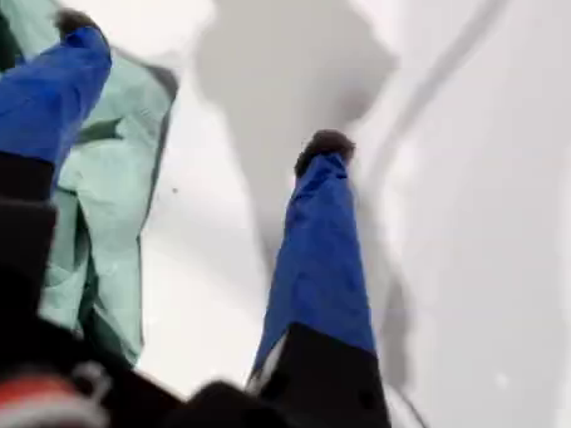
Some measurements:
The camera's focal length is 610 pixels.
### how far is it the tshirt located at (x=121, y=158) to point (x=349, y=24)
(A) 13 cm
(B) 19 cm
A

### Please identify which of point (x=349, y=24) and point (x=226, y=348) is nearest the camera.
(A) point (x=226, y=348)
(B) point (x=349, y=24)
B

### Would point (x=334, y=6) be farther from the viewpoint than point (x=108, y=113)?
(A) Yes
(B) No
B

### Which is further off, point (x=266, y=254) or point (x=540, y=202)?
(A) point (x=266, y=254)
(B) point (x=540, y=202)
A

